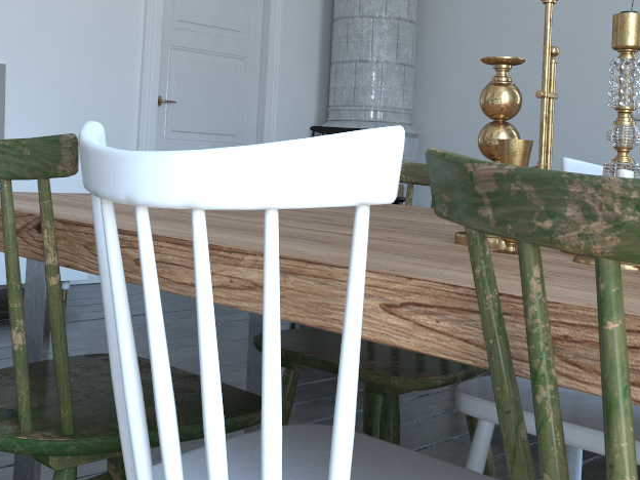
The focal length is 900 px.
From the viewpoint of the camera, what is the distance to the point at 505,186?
24.2 inches

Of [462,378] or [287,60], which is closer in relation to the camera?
[462,378]

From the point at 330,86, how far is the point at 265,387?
229 inches

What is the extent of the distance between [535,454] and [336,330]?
2041mm

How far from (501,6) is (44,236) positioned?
18.1 ft

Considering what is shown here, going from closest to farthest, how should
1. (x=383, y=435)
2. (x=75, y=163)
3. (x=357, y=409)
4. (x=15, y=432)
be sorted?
(x=75, y=163)
(x=15, y=432)
(x=383, y=435)
(x=357, y=409)

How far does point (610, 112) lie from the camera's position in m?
5.64

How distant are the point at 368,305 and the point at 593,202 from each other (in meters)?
0.29

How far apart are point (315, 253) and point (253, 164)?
204 millimetres

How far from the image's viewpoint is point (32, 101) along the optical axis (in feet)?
16.3

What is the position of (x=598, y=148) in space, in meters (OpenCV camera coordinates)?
(1.74, -0.58, 5.71)

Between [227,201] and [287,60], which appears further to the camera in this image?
[287,60]

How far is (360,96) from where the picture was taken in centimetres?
624

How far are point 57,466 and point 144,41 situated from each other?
180 inches

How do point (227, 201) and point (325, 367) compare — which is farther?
point (325, 367)

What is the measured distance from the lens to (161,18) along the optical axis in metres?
5.49

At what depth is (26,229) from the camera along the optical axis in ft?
4.04

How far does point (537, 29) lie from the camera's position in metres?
5.95

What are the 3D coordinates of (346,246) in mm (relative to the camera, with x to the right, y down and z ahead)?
(29, 7, 1037)

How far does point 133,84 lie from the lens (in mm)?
5433

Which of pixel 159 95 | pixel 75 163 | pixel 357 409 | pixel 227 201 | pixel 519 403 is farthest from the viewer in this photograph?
pixel 159 95

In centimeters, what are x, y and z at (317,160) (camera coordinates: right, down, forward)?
(0, -6, 72)

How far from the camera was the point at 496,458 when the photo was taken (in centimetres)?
266
